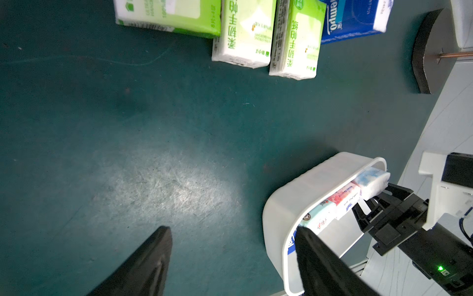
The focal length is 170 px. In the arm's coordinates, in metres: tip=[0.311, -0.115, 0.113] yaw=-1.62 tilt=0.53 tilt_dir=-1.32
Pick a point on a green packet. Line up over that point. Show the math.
Green packet: pixel (188, 16)
Where the gripper would land: (188, 166)
Gap right in the picture ≈ 0.003 m
Gap up in the picture ≈ 0.121 m
Picture right, in the arm's axes = (cos(yaw), sin(yaw)) = (cos(-1.62), sin(-1.62)) = (-0.049, -0.999)
Picture up, in the arm's axes = (-sin(yaw), cos(yaw)) = (0.999, -0.049)
Move = gap right × picture right + gap up × picture up = 0.003 × (-0.049, -0.999) + 0.121 × (0.999, -0.049) = (0.121, -0.009) m
Goal = tip + move = (0.311, -0.115) + (0.121, -0.009) = (0.432, -0.124) m
Length of the move = √(0.121² + (-0.009)²) = 0.121 m
Already lined up (within 0.02 m)? 0.121 ≥ 0.02, so no
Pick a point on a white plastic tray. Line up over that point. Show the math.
White plastic tray: pixel (293, 200)
Where the gripper would land: (188, 166)
Gap right in the picture ≈ 0.124 m
Gap up in the picture ≈ -0.060 m
Picture right, in the arm's axes = (cos(yaw), sin(yaw)) = (cos(-1.62), sin(-1.62)) = (-0.049, -0.999)
Picture up, in the arm's axes = (-sin(yaw), cos(yaw)) = (0.999, -0.049)
Move = gap right × picture right + gap up × picture up = 0.124 × (-0.049, -0.999) + (-0.060) × (0.999, -0.049) = (-0.066, -0.121) m
Goal = tip + move = (0.311, -0.115) + (-0.066, -0.121) = (0.245, -0.236) m
Length of the move = √((-0.066)² + (-0.121)²) = 0.138 m
Already lined up (within 0.02 m)? 0.138 ≥ 0.02, so no
